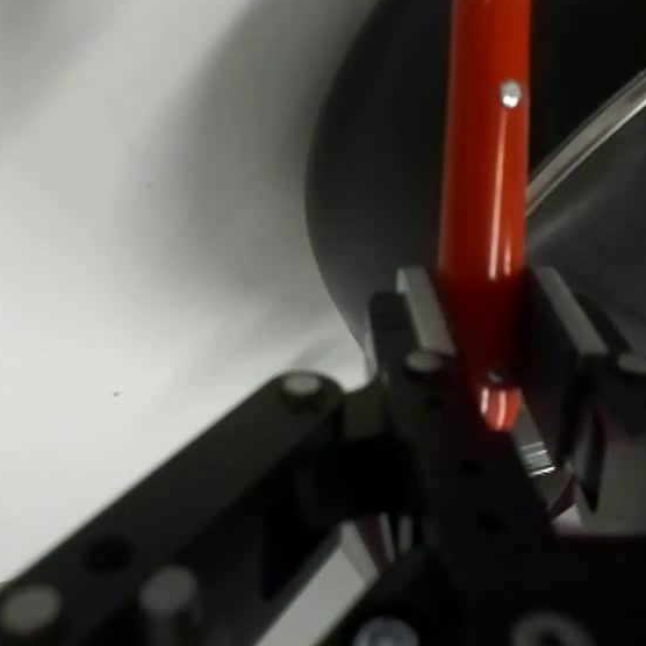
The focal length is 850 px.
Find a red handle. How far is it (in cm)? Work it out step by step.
Location: (488, 124)
Opposite edges: (442, 200), (524, 203)
Size in pixels = √((524 − 442)² + (203 − 200)²) = 82 px
Real size ≈ 1.5 cm
Depth = focal length × real size ÷ size in pixels = 850 × 1.5 ÷ 82 = 15.5 cm
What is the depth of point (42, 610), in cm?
8.1
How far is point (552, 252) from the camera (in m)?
0.242
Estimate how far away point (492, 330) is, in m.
0.158
